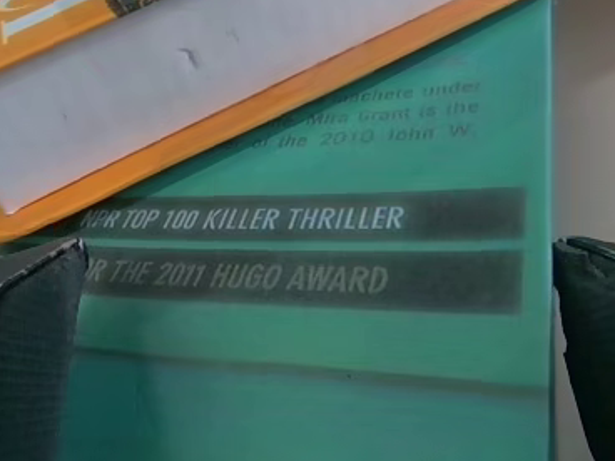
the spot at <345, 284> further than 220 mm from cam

no

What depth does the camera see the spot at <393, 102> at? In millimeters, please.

131 mm

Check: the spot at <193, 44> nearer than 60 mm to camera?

no

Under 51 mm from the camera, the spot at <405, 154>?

no

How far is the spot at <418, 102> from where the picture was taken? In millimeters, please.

129 mm

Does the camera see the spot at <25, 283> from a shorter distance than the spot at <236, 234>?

yes

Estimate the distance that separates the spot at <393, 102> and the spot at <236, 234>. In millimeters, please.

42 mm

